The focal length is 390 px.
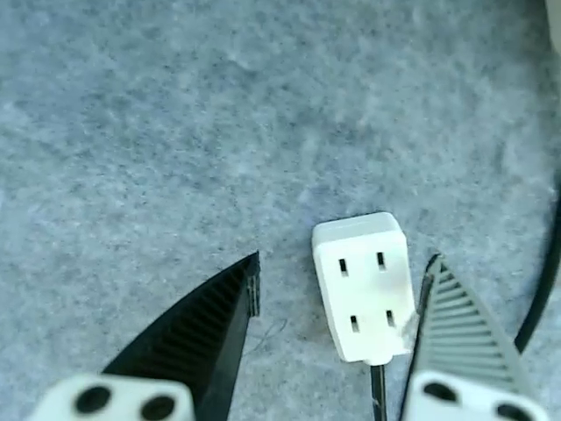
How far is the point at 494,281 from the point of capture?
0.150 m

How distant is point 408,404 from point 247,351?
0.321ft

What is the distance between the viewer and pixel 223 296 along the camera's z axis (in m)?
0.109

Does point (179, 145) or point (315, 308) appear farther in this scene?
point (315, 308)

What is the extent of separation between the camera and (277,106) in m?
0.125

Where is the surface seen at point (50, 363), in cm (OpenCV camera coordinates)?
(-9.3, 6.2, 16.1)

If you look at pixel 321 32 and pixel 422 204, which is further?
pixel 422 204

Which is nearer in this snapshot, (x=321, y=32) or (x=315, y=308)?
(x=321, y=32)

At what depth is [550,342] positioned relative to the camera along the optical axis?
161 mm

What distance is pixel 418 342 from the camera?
89 mm

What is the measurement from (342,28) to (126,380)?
4.21 inches

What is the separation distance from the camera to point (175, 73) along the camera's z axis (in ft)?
0.396

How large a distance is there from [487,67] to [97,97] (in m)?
0.121

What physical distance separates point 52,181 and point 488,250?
15.5 cm

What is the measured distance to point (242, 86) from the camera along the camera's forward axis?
0.122 m

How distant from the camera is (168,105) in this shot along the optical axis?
4.89 inches

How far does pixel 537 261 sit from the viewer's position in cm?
14.7

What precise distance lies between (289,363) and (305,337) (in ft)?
0.047

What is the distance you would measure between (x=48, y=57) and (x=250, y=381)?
13.9 cm

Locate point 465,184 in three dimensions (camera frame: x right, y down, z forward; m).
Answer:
(0.064, -0.009, 0.136)

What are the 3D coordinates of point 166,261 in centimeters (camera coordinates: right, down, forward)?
(-4.1, 1.9, 14.4)
